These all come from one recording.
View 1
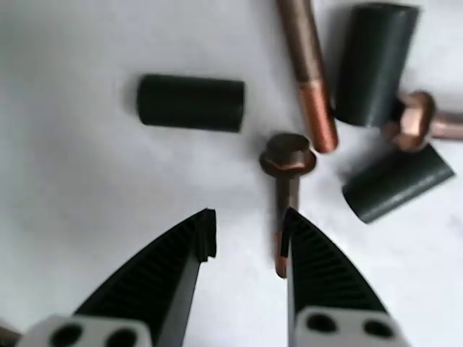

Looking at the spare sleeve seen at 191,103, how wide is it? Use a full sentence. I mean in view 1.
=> To fit around the spare sleeve seen at 191,103, the fingers should spread 1.8 cm.
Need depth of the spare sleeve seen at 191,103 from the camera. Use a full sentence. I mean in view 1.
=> Relative to the camera, the spare sleeve seen at 191,103 sits at a depth of 11.6 cm.
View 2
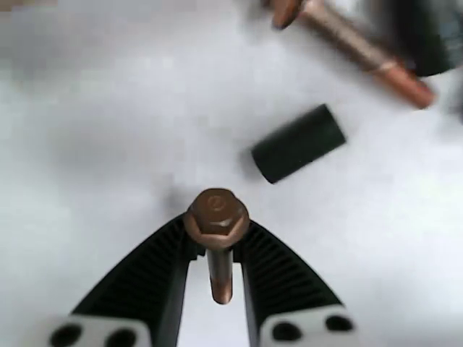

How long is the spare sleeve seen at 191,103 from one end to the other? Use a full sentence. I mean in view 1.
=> Along its longest axis, the spare sleeve seen at 191,103 measures 3.9 cm.
